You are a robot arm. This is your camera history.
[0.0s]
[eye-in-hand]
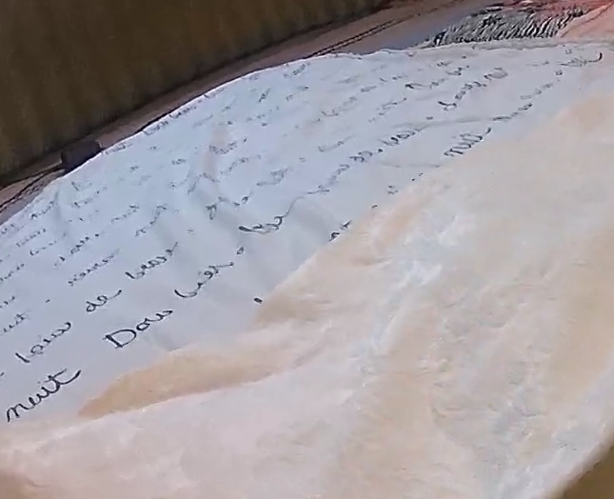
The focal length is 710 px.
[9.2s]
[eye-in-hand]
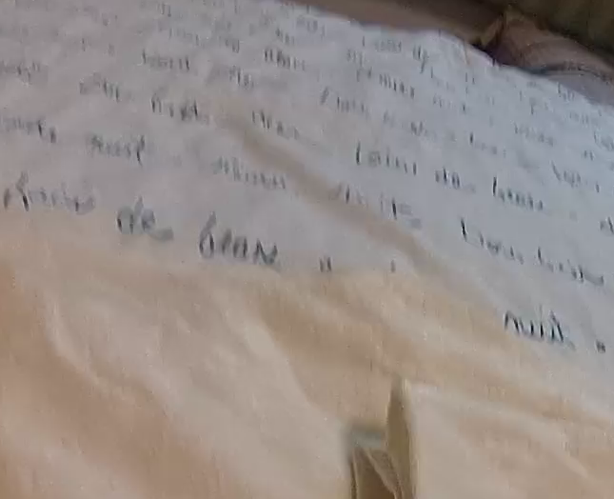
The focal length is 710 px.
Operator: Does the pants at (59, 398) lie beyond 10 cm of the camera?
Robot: yes
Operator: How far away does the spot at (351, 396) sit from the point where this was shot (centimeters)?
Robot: 20.5 cm
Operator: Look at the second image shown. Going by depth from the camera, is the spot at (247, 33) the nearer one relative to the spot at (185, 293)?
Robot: no
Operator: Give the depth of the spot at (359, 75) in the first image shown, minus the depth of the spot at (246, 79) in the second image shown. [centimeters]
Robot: 30.3 cm
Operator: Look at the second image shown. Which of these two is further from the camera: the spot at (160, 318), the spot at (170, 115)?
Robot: the spot at (170, 115)
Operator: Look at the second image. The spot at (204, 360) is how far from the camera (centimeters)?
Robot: 20.0 cm
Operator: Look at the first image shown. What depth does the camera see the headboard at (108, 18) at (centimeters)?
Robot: 156.3 cm
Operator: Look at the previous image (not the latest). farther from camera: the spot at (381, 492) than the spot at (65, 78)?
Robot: no
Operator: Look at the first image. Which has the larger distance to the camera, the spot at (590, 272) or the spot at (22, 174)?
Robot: the spot at (22, 174)
